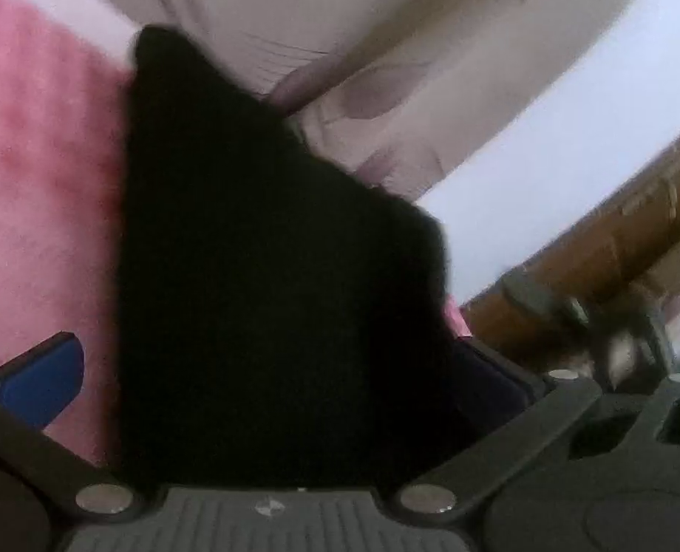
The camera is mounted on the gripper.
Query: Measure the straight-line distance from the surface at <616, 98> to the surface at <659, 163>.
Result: Approximately 0.294m.
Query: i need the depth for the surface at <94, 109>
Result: Approximately 0.260m.
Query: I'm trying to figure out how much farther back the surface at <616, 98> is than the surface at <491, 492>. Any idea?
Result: Approximately 0.639m.
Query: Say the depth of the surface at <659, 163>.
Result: Approximately 0.913m.
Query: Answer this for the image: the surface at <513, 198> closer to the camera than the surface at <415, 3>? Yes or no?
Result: No.
